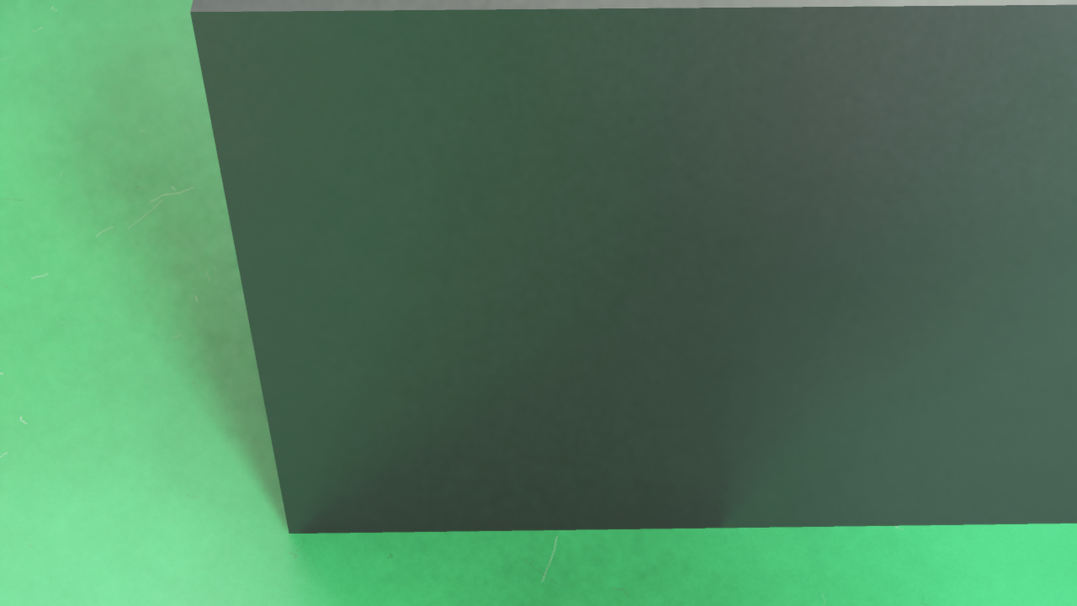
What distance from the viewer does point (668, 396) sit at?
38.6 centimetres

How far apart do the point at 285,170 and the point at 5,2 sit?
312mm

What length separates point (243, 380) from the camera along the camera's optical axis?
462 millimetres

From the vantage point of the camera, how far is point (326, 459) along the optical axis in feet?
1.316

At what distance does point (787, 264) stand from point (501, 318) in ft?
0.219

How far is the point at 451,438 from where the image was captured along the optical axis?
0.396m

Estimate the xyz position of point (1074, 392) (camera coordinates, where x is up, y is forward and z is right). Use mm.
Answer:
(-22, 387, 132)

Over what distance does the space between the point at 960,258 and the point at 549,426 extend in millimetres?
108

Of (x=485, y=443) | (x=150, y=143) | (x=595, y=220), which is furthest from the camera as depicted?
(x=150, y=143)

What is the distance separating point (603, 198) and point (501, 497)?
0.356 feet

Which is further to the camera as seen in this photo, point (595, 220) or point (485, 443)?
point (485, 443)

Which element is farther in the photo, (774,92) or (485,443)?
(485,443)

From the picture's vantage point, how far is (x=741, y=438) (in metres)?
0.398

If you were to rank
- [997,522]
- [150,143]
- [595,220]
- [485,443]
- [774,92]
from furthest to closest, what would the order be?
1. [150,143]
2. [997,522]
3. [485,443]
4. [595,220]
5. [774,92]

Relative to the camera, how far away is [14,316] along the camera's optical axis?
48.0 cm

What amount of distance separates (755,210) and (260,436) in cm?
17.4

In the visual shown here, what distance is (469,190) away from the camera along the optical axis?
336 millimetres

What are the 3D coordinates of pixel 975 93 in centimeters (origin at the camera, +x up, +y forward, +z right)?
(4.3, 31.9, 8.9)

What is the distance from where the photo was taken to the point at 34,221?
20.03 inches

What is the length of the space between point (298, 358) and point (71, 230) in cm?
16.6

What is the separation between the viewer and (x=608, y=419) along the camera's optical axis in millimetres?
392

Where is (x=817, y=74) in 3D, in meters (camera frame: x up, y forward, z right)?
(0.046, 0.315, 0.056)
